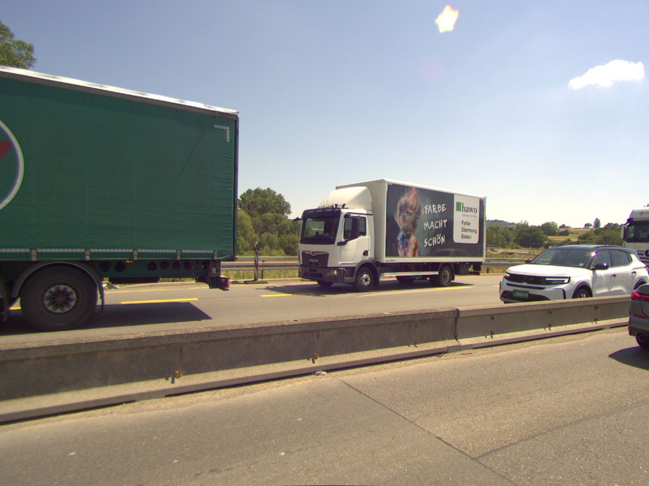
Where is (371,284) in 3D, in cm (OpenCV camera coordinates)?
(153, 130, 1296)

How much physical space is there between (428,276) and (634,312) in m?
10.6

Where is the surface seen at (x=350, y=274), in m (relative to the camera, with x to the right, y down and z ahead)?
(0.82, 0.94, 12.43)

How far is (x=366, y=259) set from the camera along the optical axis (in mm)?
12645

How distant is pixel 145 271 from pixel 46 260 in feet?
5.15

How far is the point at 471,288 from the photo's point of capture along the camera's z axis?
13872mm

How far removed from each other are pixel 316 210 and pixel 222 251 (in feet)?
18.8

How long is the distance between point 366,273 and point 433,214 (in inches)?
149

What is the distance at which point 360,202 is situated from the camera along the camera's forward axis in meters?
12.9

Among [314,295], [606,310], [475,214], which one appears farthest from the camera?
[475,214]

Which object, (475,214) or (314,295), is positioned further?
(475,214)

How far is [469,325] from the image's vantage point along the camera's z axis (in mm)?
5902

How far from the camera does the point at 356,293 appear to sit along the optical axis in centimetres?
1158

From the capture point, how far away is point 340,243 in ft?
39.9

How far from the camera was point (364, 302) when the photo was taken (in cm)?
999

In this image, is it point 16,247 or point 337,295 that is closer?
point 16,247

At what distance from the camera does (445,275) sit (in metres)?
15.5

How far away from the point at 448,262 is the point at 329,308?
26.8 ft

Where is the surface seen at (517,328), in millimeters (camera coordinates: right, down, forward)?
(3157, 1344, 6440)

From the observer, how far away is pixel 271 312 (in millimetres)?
8360

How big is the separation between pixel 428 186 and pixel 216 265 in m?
8.40

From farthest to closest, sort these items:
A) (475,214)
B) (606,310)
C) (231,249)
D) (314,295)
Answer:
(475,214), (314,295), (231,249), (606,310)

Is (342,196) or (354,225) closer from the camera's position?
(354,225)
